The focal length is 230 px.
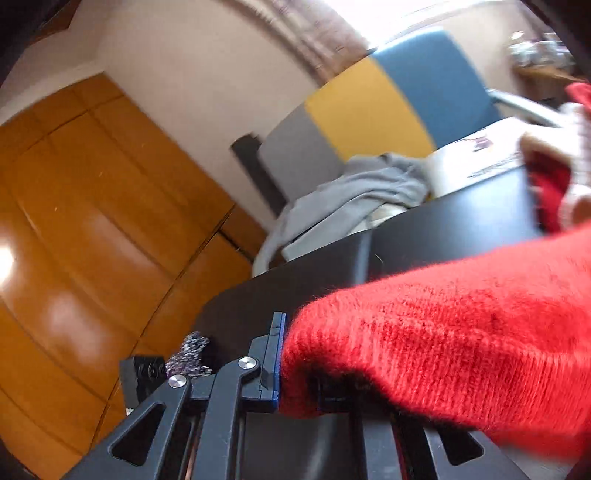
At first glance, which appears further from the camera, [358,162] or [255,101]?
[255,101]

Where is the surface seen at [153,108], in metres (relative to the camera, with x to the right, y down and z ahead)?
(-1.056, -1.118, 1.158)

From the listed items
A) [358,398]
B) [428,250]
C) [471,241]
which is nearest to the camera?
[358,398]

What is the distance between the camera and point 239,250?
57.24 inches

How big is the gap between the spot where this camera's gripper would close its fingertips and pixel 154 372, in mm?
264

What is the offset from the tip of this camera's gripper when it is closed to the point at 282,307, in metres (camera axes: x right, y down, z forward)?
(-0.031, 0.079, 0.389)

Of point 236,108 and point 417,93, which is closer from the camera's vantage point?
point 417,93

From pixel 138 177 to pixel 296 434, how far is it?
4.862 feet

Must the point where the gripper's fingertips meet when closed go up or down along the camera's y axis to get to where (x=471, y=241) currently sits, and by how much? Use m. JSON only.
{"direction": "up", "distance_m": 0.062}

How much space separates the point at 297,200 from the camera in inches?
42.10

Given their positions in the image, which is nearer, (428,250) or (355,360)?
(355,360)

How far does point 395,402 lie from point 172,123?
1814mm

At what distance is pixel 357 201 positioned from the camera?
726mm

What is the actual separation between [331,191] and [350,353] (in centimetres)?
82.7

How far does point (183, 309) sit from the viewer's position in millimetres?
1062

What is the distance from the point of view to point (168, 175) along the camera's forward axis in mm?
1254

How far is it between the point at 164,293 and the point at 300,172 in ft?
3.00

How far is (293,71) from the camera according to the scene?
0.88 m

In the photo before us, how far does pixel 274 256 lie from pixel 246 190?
0.79 metres

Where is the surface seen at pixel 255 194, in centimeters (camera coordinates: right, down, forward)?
(-28.1, -44.5, 152.3)

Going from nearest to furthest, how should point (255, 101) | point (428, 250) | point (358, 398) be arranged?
point (358, 398), point (428, 250), point (255, 101)

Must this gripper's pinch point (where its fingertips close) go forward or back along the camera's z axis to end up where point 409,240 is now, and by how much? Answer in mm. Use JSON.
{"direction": "forward", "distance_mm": 242}

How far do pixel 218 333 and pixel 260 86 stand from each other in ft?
4.04

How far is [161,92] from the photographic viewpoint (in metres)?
1.06

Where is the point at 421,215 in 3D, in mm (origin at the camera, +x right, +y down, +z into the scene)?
(246, -84, 386)

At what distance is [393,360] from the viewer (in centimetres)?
6.1

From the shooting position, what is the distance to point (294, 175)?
1052 millimetres
